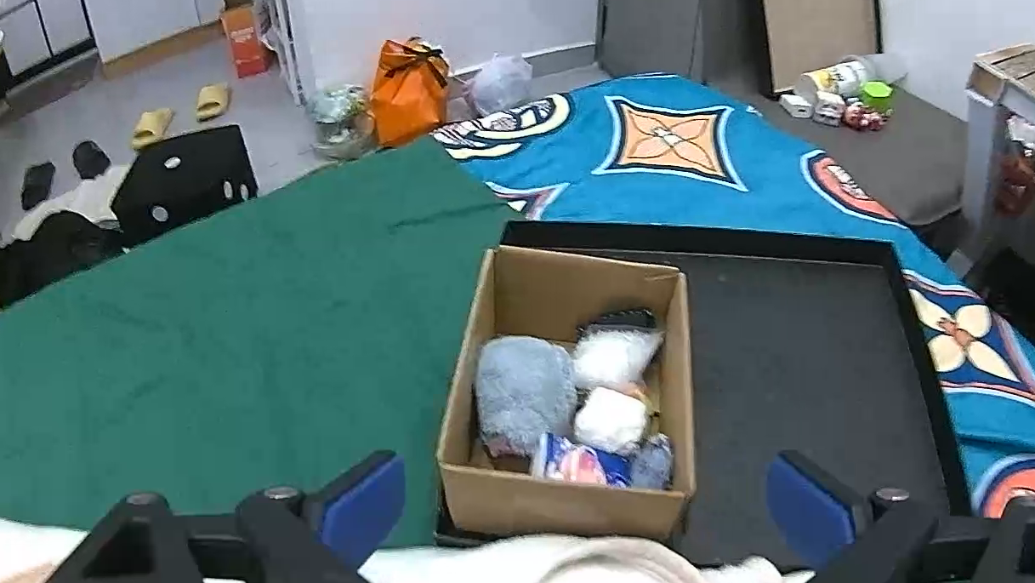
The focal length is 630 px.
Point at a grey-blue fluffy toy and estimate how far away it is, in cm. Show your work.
Pixel: (525, 392)
Opposite edges: (475, 396), (576, 396)
Size in the image = 576 - 475 = 101 px
True size ≈ 6.6 cm
Distance = focal length × true size / size in the image = 630 × 6.6 / 101 = 41.2 cm
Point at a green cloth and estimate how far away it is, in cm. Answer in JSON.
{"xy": [172, 320], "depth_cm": 54.5}
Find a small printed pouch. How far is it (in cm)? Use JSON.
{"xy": [584, 465], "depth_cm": 39.4}
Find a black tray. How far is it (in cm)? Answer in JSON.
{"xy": [920, 354], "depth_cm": 51.8}
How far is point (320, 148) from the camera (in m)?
1.46
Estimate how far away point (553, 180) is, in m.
0.71
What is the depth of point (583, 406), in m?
0.45
